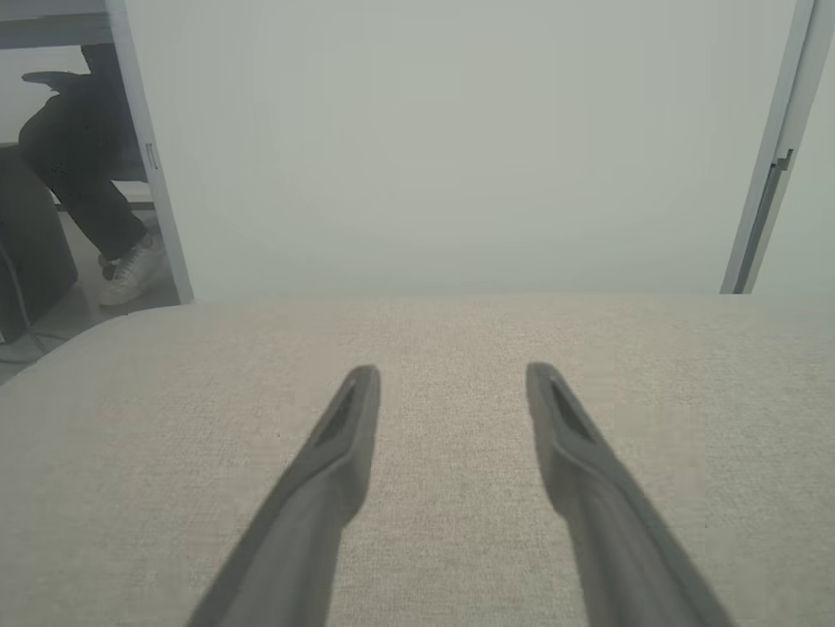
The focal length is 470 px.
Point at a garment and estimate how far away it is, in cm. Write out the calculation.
Pixel: (76, 134)
Edge pixels: (64, 87), (105, 257)
Span in pixels = sqrt((105 - 64)^2 + (257 - 87)^2) = 175 px
Real span ≈ 48.3 cm
Depth = focal length * real span / span in pixels = 470 * 48.3 / 175 = 129.7 cm
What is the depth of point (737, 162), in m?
0.746
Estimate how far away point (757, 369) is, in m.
0.364
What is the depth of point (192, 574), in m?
0.211
